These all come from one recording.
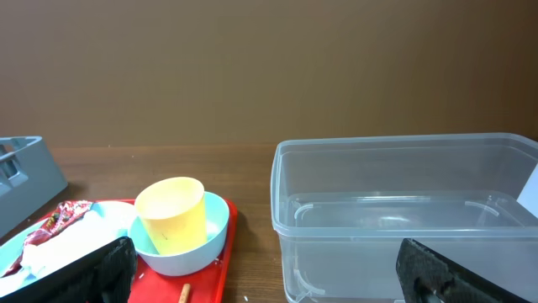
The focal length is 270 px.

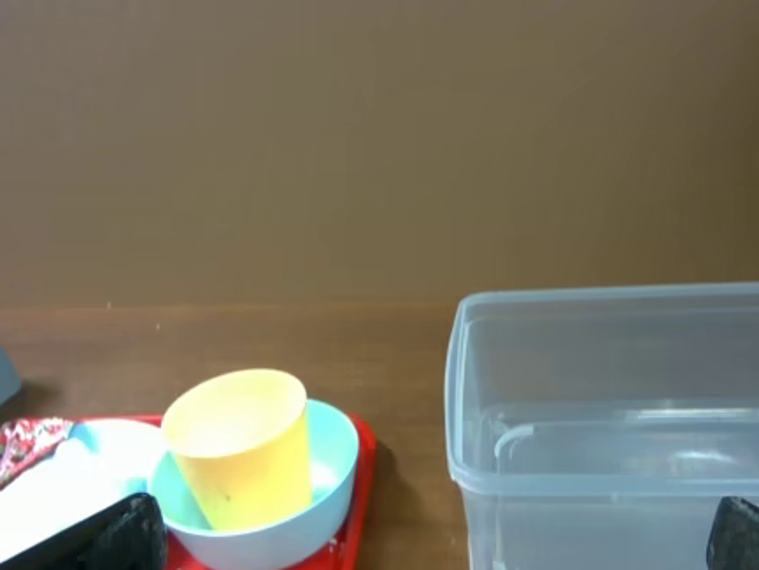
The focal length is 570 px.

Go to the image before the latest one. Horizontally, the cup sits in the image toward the left.
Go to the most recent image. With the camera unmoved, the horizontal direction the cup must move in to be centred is right.
